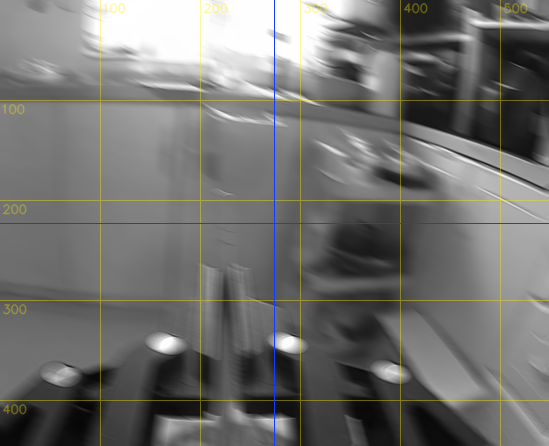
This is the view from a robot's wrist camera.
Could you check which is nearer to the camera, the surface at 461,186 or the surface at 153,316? the surface at 461,186
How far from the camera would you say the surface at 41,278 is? approx. 952 mm
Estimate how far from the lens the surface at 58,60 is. approx. 1101 mm
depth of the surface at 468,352 approx. 758 mm
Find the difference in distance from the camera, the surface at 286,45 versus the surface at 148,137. approx. 357 mm
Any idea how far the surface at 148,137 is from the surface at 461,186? approx. 887 mm
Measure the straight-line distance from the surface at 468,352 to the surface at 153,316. approx. 1016 mm
